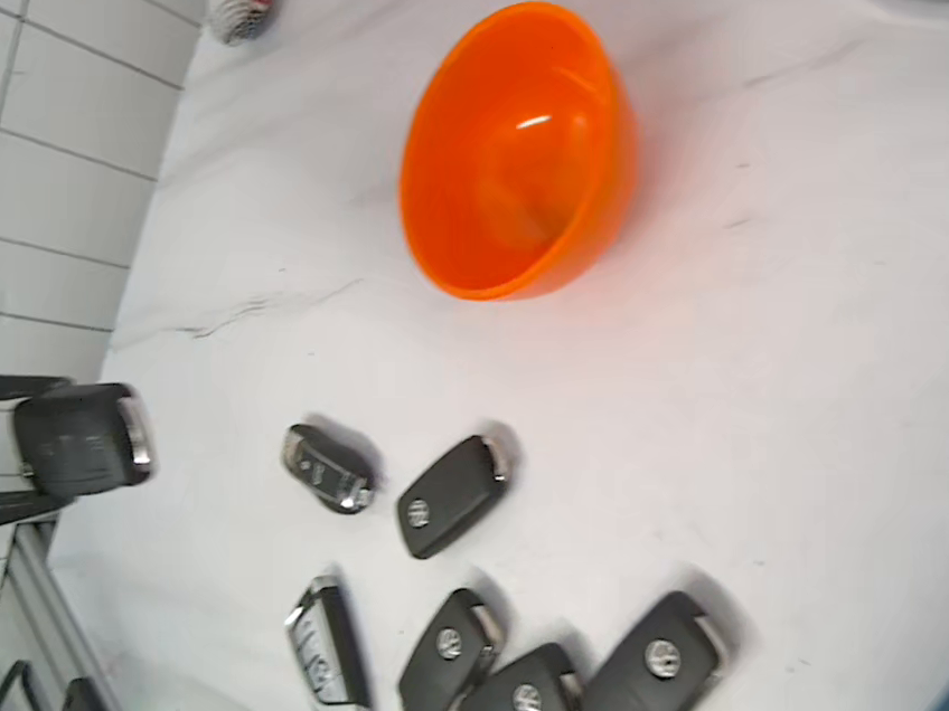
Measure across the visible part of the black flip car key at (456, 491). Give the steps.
Real size ≈ 6.5 cm
Edge pixels: (403, 537), (503, 451)
Size in pixels = √((503 - 403)² + (537 - 451)²) = 132 px
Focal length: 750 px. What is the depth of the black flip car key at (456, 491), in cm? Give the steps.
Distance = focal length × real size / size in pixels = 750 × 6.5 / 132 = 36.9 cm
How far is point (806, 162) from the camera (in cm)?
28.0
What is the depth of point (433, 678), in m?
0.343
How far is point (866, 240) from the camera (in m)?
0.263
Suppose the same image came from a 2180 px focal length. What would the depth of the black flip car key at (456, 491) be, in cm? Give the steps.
Distance = focal length × real size / size in pixels = 2180 × 6.5 / 132 = 107.3 cm
